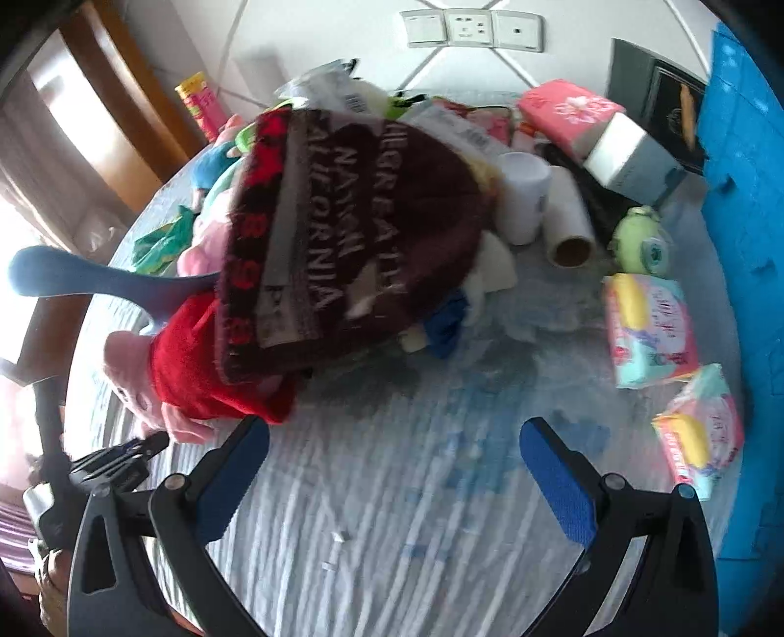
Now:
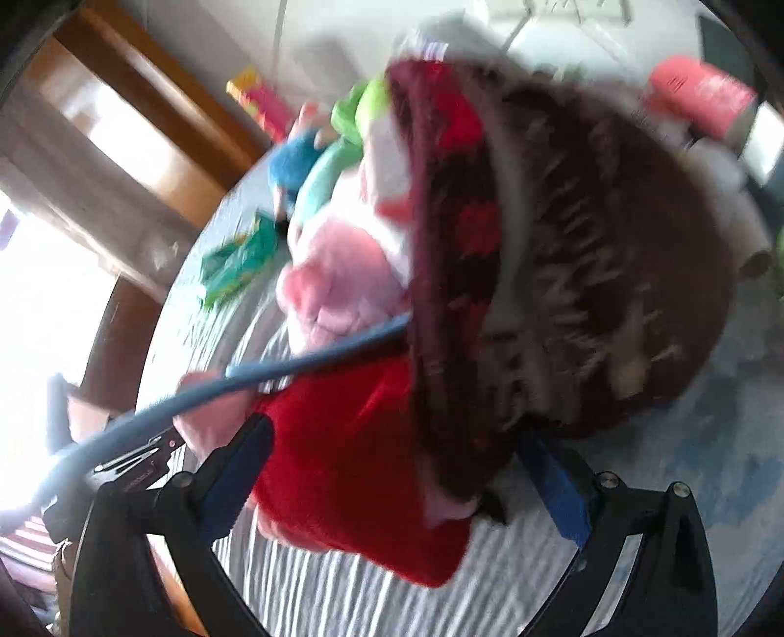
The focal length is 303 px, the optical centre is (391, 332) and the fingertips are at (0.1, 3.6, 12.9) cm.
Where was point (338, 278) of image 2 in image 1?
[213, 257]
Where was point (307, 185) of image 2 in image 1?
[213, 190]
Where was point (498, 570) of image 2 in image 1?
[313, 474]
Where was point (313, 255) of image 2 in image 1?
[201, 243]
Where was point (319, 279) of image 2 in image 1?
[203, 257]
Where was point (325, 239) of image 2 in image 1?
[208, 232]
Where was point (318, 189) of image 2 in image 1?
[216, 195]
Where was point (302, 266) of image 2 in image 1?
[193, 249]
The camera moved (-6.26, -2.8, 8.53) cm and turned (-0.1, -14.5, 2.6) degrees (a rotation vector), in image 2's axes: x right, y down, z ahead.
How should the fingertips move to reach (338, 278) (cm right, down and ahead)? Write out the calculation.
Same point in image 1: (213, 257)
Lens distortion: too large to triangulate
Depth by eye: about 15.9 cm
Right of the camera = (x - centre x) * depth / focal length = (338 - 391) * 15.9 / 303 = -2.8 cm
Down from the camera = (y - centre y) * depth / focal length = (278 - 332) * 15.9 / 303 = -2.8 cm
From the fingertips = (right, down, depth) - fingertips = (-2.8, -2.8, 15.9) - (0.1, 3.6, 12.9) = (-2.9, -6.4, 3.0) cm
Would the fingertips close on that exact spot? no
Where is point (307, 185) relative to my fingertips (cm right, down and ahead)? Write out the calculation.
Same point in image 1: (213, 190)
Lens distortion: too large to triangulate
Depth by eye: about 21.4 cm
Right of the camera: about -6.7 cm
Down from the camera: about -11.6 cm
From the fingertips = (right, down, depth) - fingertips = (-6.7, -11.6, 21.4) - (0.1, 3.6, 12.9) = (-6.8, -15.2, 8.5) cm
Would the fingertips close on that exact spot? no
